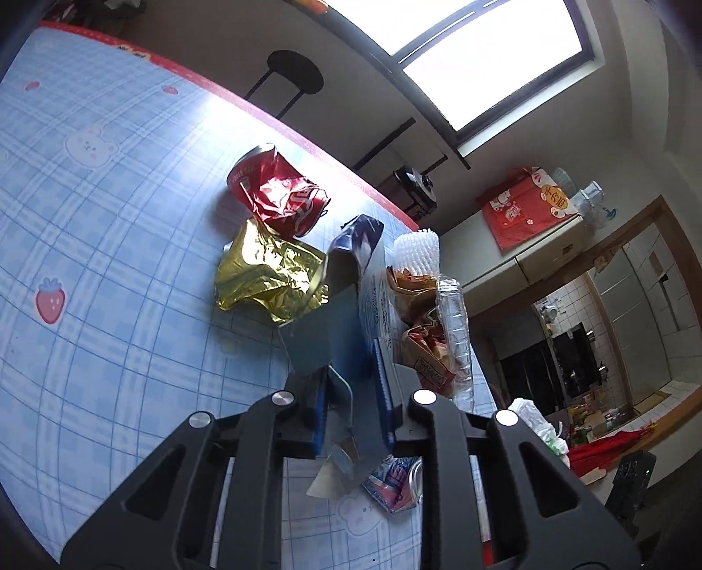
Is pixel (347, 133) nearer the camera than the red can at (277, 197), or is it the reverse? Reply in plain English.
The red can at (277, 197), I think.
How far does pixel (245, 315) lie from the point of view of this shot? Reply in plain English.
About 19.5 cm from the camera.
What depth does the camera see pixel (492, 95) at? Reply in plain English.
119.3 cm from the camera.
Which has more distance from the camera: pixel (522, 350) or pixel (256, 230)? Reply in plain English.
Looks like pixel (522, 350).
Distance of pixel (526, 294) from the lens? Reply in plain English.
Maybe 173.6 cm.
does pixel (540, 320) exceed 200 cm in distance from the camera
Yes.
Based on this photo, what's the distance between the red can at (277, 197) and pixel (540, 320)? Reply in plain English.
~342.9 cm
